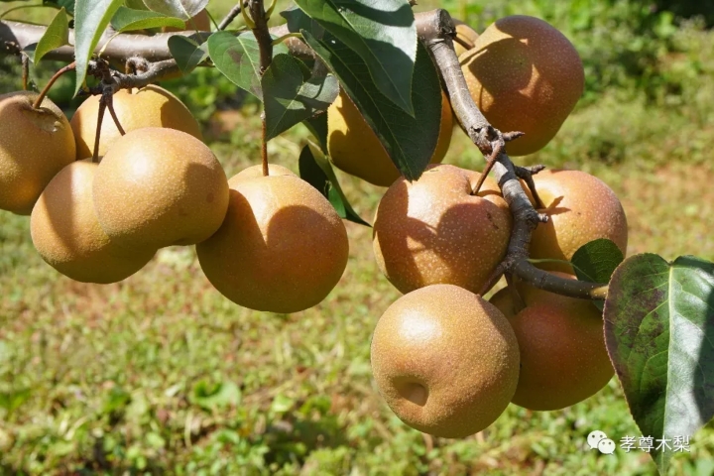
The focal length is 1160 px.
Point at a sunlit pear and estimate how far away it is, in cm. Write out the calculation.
Pixel: (444, 360)
Endpoints: (403, 297), (488, 425)
Apparent span = √((488 - 403)² + (425 - 297)²) = 154 px
Actual span ≈ 8.5 cm
Depth = focal length · actual span / apparent span = 1160 · 8.5 / 154 = 64.0 cm
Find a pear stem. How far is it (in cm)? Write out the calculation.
Pixel: (98, 130)
Endpoints: (94, 163), (103, 95)
Apparent span = √((103 - 94)² + (163 - 95)²) = 69 px
Actual span ≈ 4.2 cm
Depth = focal length · actual span / apparent span = 1160 · 4.2 / 69 = 70.6 cm
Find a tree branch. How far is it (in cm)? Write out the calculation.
Pixel: (502, 165)
Endpoints: (426, 12), (555, 292)
Apparent span = √((555 - 426)² + (292 - 12)²) = 308 px
Actual span ≈ 17.7 cm
Depth = focal length · actual span / apparent span = 1160 · 17.7 / 308 = 66.7 cm
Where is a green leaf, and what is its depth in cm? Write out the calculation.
Pixel: (382, 111)
Endpoints: (306, 32), (433, 151)
Apparent span = √((433 - 306)² + (151 - 32)²) = 174 px
Actual span ≈ 9.7 cm
Depth = focal length · actual span / apparent span = 1160 · 9.7 / 174 = 64.7 cm
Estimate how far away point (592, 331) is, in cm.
66.2
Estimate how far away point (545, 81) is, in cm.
79.1
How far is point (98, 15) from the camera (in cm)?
60.5
